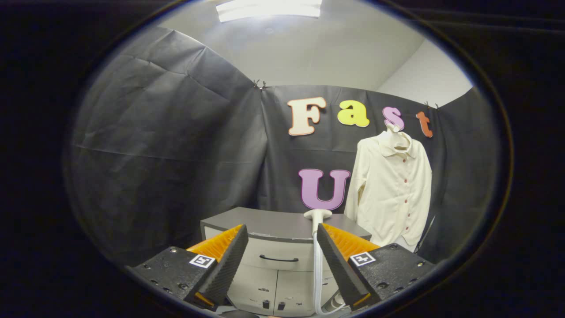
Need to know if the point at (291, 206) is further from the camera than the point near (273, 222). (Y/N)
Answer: Y
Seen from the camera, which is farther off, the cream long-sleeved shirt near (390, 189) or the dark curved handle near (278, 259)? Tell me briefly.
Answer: My answer is the cream long-sleeved shirt.
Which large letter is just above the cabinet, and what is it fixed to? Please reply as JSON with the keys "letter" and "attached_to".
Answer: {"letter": "U", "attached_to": "black backdrop"}
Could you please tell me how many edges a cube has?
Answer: Twelve edges
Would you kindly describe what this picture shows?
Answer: A wide-angle view shows two gripper fingers with orange parts in front of a grey drawer cabinet, with a pale shirt hanging beside it and colourful letters on a black backdrop.
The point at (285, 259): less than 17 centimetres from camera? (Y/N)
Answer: N
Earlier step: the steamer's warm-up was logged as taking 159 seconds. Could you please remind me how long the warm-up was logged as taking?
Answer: 159 seconds
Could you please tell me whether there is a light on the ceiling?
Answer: Yes, there is.
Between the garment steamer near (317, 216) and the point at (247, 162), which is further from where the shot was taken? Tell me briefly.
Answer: The point at (247, 162).
